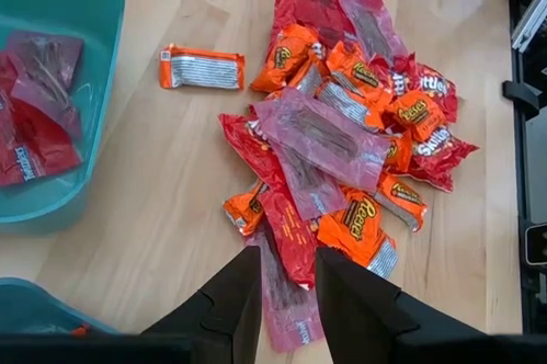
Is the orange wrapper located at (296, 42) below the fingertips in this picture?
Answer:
No.
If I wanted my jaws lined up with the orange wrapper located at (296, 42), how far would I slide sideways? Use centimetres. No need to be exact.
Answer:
Right: 2 cm.
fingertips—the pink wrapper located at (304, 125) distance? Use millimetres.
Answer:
222 mm.
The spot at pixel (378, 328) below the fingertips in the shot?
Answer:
Yes.
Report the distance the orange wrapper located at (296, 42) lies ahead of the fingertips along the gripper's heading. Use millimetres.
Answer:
270 mm.
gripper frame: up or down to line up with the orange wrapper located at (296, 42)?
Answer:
Up.
